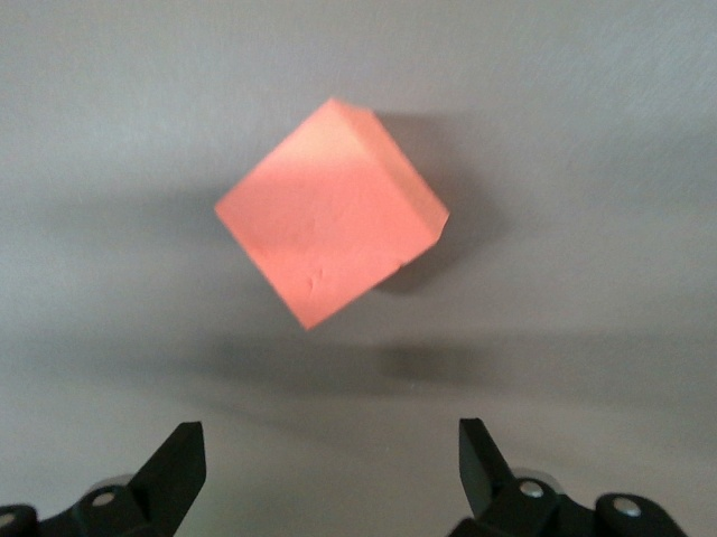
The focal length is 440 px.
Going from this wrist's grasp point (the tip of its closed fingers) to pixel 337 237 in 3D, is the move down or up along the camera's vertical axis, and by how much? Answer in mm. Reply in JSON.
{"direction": "up", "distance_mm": 71}

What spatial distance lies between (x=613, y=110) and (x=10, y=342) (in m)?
0.40

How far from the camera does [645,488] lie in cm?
21.1

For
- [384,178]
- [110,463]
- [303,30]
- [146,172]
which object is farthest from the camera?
[110,463]

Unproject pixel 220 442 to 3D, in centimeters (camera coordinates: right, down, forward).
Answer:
(-9.2, 11.3, 28.1)

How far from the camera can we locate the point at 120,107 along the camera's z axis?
23.5cm

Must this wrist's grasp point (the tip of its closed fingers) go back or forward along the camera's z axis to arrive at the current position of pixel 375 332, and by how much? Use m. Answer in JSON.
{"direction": "forward", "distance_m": 0.065}

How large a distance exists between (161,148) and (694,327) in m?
0.27

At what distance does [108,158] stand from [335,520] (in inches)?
10.13

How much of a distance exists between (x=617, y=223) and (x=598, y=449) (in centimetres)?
11.3

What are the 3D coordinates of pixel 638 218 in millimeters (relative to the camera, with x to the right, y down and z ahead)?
(116, -22, 181)

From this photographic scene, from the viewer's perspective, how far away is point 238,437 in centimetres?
27.6

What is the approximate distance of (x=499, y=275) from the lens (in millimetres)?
204

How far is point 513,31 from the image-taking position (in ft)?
0.57

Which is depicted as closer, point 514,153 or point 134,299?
point 514,153

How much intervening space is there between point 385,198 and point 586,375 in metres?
0.14

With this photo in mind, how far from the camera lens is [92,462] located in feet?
1.06

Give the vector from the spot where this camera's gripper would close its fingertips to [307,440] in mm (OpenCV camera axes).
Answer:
(-22, 43, 97)

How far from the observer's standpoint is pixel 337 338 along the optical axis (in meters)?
0.24

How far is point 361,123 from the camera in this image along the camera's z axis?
159mm

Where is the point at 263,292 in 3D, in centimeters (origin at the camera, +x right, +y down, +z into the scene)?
(-5.4, 1.2, 23.9)

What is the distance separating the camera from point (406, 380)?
0.759 feet

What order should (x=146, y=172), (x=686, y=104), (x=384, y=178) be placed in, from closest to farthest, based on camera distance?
(x=384, y=178)
(x=686, y=104)
(x=146, y=172)

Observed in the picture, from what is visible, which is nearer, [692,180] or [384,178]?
[384,178]

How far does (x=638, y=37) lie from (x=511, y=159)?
62mm

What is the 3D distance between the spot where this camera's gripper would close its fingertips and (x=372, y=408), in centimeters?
8.2

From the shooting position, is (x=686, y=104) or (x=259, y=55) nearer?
(x=686, y=104)
